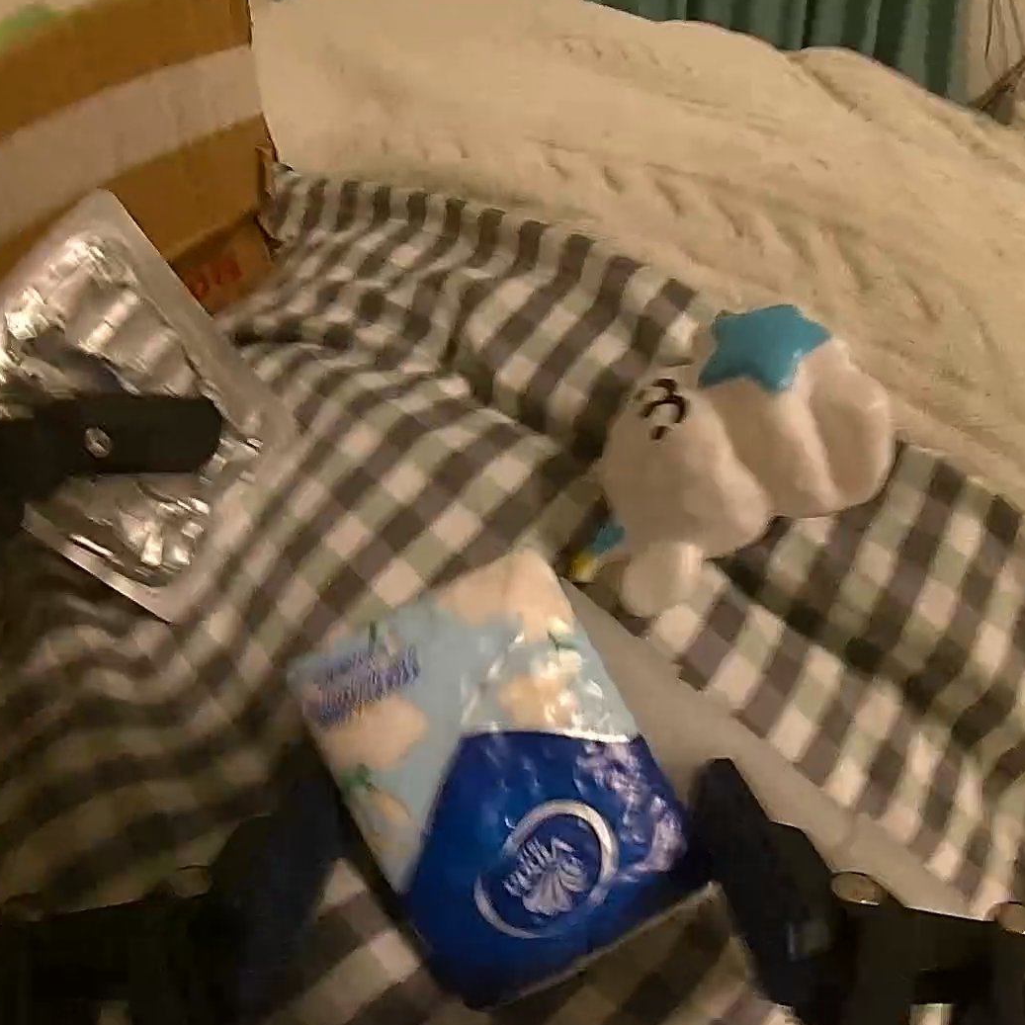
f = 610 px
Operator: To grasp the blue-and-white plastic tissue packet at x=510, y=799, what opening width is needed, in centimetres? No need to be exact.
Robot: 5 centimetres.
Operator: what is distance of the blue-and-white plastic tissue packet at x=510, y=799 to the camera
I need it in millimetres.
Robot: 98 millimetres.
